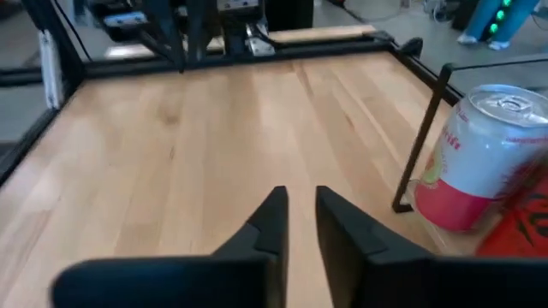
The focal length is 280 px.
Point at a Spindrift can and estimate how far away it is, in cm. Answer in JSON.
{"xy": [491, 144], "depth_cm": 18.7}
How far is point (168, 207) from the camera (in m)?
0.340
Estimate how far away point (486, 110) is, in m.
0.192
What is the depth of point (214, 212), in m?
0.333
